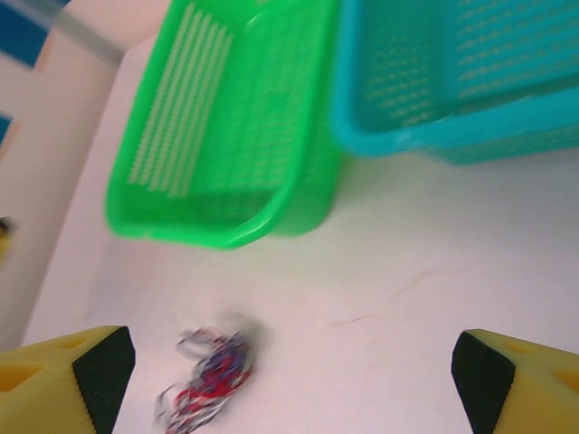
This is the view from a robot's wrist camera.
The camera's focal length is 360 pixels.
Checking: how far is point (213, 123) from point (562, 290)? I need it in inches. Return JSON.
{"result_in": 15.5}

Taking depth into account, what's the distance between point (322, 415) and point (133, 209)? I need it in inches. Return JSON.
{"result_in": 10.9}

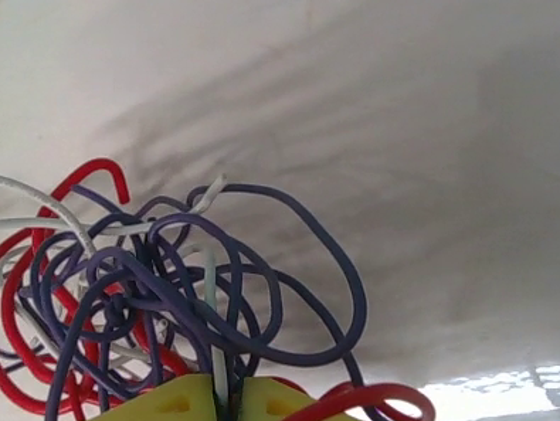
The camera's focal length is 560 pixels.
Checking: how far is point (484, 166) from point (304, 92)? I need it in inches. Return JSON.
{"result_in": 1.6}

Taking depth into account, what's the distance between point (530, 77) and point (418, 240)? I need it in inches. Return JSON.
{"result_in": 1.5}

